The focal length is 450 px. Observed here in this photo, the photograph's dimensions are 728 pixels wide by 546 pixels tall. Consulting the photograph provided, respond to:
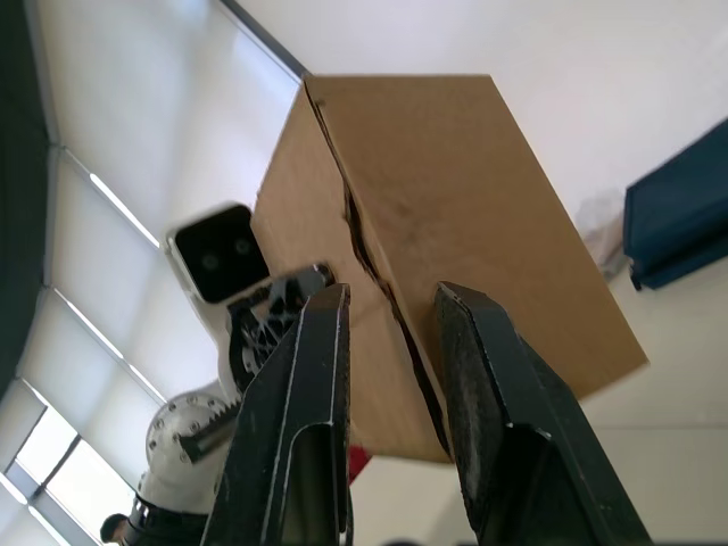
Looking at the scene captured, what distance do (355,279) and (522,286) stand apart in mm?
44

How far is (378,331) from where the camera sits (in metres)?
0.12

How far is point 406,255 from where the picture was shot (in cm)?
10.8

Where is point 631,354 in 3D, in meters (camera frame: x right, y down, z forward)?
(0.072, 0.023, 0.118)

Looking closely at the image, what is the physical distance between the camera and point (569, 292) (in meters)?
0.12

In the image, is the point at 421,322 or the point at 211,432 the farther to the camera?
the point at 211,432

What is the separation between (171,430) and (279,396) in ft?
0.78

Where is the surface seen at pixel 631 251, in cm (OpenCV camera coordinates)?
(28.6, -1.9, 47.2)

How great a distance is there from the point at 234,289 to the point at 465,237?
0.464ft

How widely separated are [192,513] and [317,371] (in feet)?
0.82

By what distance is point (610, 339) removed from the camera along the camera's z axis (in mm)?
117

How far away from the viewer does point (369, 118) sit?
11.7cm

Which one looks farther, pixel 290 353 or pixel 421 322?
pixel 421 322

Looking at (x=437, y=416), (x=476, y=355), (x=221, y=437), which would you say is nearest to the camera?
(x=476, y=355)

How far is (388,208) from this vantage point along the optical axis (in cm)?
11.0

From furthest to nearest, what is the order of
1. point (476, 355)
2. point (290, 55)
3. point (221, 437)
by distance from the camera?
point (290, 55)
point (221, 437)
point (476, 355)

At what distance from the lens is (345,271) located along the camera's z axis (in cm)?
12.5

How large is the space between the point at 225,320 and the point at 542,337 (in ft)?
0.49

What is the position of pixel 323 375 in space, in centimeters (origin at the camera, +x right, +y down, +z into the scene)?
(-0.6, 1.6, 6.5)

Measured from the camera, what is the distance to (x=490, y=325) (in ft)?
0.24

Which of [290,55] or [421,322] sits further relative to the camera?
[290,55]

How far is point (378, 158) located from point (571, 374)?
72mm

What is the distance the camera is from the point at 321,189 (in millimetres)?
123
